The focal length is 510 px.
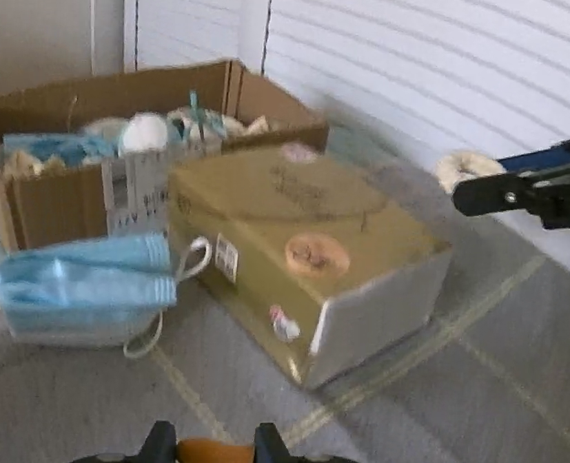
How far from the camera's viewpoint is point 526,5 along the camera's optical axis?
350 mm

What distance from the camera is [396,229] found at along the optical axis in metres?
0.26

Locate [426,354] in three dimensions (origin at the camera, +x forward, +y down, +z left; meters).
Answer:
(0.269, 0.065, -0.079)

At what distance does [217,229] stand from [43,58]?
2.738 ft

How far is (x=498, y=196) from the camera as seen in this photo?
21.5cm

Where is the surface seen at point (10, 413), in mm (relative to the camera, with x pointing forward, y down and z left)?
(196, 80, 123)

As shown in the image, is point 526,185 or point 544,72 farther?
point 544,72

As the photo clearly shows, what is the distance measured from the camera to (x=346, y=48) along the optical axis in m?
0.51

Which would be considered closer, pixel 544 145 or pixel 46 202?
pixel 46 202

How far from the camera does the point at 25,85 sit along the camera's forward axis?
88.7cm

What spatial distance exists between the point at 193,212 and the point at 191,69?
0.19 meters

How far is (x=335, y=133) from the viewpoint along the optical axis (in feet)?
1.60

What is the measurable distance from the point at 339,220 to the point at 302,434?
0.339ft

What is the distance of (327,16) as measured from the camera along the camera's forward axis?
514 mm

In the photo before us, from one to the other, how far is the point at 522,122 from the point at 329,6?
23.5 centimetres

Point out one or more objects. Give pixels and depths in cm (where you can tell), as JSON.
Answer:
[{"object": "gold tissue pack", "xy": [305, 257], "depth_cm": 22.3}, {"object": "cream scrunchie", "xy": [467, 169]}, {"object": "open cardboard box", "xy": [57, 195], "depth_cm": 25.0}]

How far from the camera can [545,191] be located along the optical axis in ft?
0.62

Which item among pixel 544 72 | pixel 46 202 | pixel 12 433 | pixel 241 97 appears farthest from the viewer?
pixel 241 97
